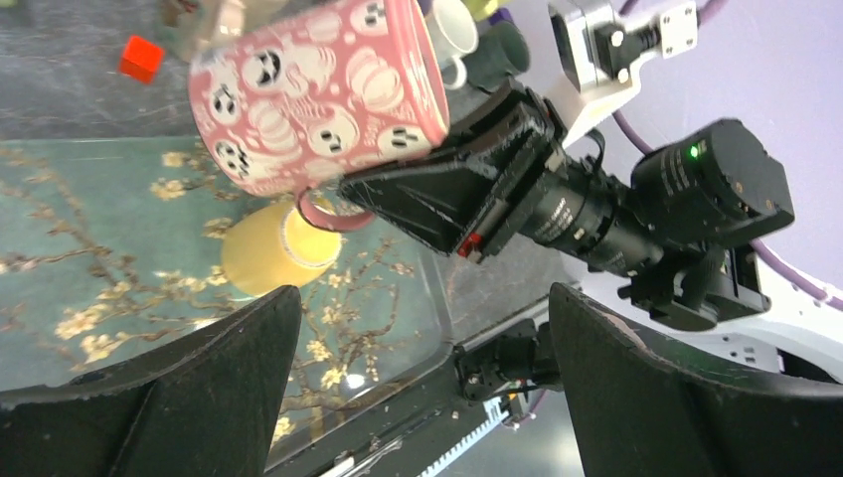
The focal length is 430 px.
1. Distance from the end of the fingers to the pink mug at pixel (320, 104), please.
roughly 11.2 cm
